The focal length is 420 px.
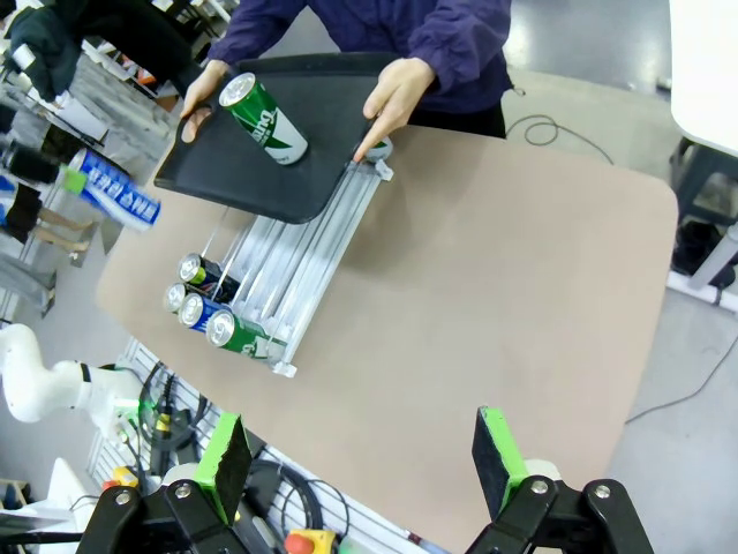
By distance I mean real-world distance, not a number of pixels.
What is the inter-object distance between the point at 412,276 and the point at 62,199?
4.362 metres

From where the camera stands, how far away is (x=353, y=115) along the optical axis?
0.530 metres

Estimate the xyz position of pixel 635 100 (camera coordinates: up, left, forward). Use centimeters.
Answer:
(83.0, -117.4, 145.9)

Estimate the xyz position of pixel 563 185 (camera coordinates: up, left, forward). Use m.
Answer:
(0.155, -0.288, 0.568)

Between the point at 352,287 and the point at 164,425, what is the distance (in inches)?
24.06

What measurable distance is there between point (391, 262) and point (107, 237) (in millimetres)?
2845

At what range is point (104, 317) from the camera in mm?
2415

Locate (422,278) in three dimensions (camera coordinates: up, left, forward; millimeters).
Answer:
(15, -77, 612)

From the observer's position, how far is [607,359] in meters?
0.475

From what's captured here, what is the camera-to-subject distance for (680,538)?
3.049 feet

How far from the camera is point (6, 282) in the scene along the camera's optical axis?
7.842ft

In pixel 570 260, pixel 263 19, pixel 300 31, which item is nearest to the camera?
pixel 570 260

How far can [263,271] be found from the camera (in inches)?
28.60

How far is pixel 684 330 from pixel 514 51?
4.963 ft

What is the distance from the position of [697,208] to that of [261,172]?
4.728ft

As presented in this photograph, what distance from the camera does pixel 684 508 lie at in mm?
964

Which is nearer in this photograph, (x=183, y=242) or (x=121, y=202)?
(x=121, y=202)

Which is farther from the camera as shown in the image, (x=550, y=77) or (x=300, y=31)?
(x=300, y=31)

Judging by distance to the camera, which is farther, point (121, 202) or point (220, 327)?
point (220, 327)

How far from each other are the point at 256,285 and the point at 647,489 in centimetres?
133.0

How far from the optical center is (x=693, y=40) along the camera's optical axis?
0.543 metres

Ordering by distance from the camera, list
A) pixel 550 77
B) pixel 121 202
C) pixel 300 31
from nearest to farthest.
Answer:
pixel 121 202 → pixel 550 77 → pixel 300 31

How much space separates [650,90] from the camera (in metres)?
1.443
